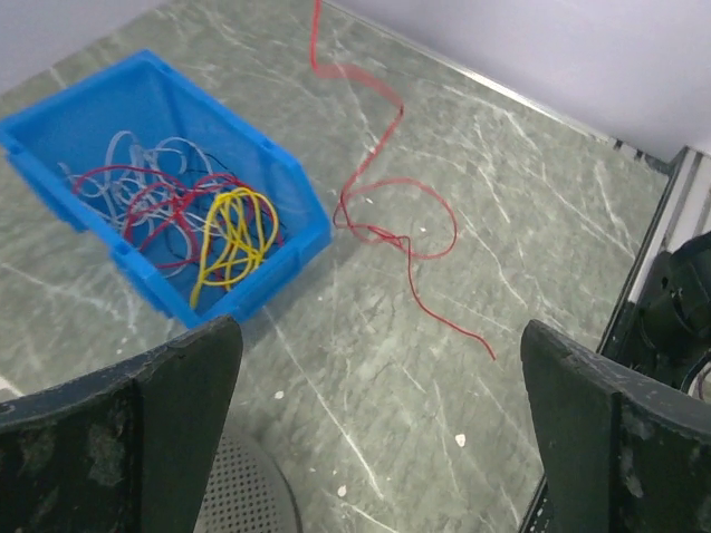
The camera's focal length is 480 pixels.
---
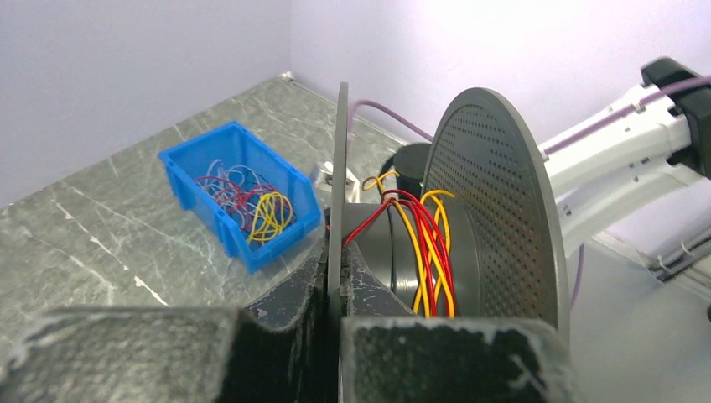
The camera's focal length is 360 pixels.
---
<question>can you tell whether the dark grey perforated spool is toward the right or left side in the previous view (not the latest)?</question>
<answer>left</answer>
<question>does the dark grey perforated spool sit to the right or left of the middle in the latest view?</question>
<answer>right</answer>
